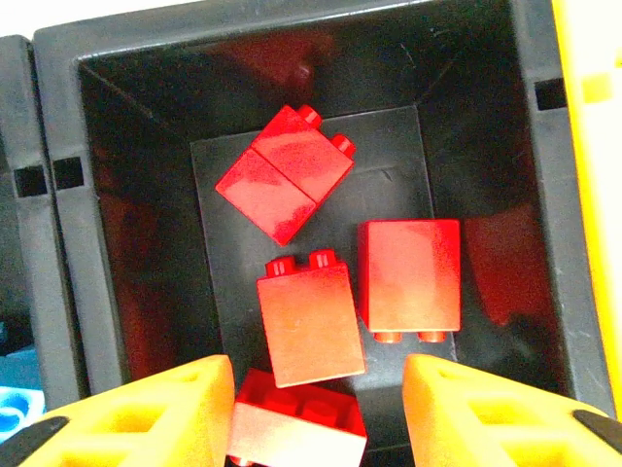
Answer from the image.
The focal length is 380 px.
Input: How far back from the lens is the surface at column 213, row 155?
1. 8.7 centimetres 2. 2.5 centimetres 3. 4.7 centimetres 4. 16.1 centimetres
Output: 4. 16.1 centimetres
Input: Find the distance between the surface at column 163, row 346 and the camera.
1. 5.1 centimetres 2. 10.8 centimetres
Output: 2. 10.8 centimetres
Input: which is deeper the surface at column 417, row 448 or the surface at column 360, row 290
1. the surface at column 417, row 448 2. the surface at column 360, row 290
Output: 2. the surface at column 360, row 290
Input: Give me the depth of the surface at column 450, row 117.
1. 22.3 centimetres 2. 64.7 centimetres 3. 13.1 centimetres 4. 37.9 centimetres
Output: 3. 13.1 centimetres
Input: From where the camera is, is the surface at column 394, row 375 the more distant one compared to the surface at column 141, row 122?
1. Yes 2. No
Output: 1. Yes
